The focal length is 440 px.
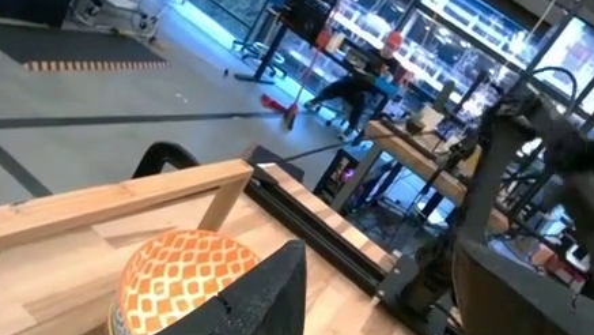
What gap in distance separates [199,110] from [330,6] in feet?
6.400

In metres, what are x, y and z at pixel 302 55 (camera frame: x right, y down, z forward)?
(0.072, -1.219, 4.864)

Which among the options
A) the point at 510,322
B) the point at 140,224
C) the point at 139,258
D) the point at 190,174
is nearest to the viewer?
the point at 510,322

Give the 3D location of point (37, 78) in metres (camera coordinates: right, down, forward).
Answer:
(-1.493, -0.512, 2.711)

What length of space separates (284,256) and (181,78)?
4.177 metres

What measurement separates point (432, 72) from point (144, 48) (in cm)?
276.5

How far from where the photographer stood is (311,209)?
33.37 inches

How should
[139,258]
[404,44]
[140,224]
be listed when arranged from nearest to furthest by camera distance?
[139,258] → [140,224] → [404,44]

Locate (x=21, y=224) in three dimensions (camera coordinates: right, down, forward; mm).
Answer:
(-137, 29, 232)

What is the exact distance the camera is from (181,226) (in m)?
0.606

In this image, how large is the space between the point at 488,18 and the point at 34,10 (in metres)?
3.836

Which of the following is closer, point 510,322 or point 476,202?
point 510,322

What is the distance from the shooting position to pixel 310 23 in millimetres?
4701

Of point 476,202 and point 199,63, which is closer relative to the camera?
point 476,202

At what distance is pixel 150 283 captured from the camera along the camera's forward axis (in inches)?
11.85

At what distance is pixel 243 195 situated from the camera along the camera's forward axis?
77.6 centimetres

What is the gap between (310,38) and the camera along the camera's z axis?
4.699 m

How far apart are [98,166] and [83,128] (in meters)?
0.356

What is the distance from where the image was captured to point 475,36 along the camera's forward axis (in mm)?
4235

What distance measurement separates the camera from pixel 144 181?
1.062 ft

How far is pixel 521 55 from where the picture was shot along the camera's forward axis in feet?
13.687

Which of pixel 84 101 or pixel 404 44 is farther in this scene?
pixel 404 44

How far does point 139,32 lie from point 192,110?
1.542 metres
